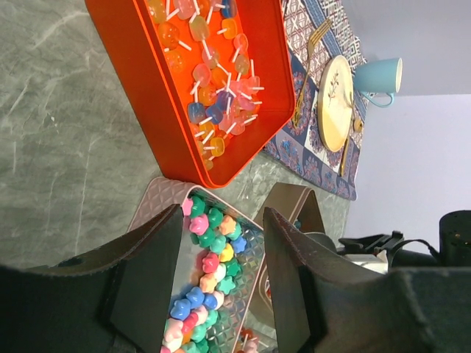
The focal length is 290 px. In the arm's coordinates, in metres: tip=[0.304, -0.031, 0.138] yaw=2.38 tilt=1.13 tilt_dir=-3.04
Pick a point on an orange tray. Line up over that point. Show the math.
Orange tray: at (159, 97)
Spot straight below the gripper: (93, 187)
Offset right in the picture ~ 0.031 m
Offset up in the picture ~ 0.069 m
Picture right, in the arm's axes = (cos(yaw), sin(yaw)) = (cos(2.38), sin(2.38)) = (-0.724, 0.690)
Picture up, in the arm's axes = (-sin(yaw), cos(yaw)) = (-0.690, -0.724)
Move = offset right * picture right + offset up * picture up = 0.031 * (-0.724, 0.690) + 0.069 * (-0.690, -0.724) = (-0.070, -0.029) m
Goal = tip + move = (0.304, -0.031) + (-0.070, -0.029) = (0.234, -0.060) m
Length of the move = sqrt((-0.070)**2 + (-0.029)**2) = 0.076 m
Lined up already (within 0.02 m)? 0.076 >= 0.02, so no
